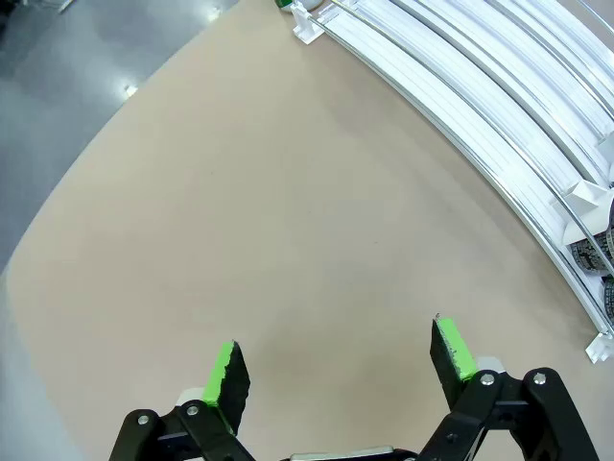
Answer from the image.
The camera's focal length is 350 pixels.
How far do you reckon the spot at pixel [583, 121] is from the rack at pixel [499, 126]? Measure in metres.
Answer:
0.086
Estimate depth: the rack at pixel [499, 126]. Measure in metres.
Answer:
0.225
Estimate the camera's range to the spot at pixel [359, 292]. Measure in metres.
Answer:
0.240
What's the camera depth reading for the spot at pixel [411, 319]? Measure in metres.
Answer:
0.231
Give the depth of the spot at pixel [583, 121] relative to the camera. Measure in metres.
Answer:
0.209
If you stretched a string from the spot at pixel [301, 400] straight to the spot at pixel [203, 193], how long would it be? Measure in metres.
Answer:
0.180
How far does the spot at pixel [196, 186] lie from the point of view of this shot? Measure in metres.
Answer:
0.277
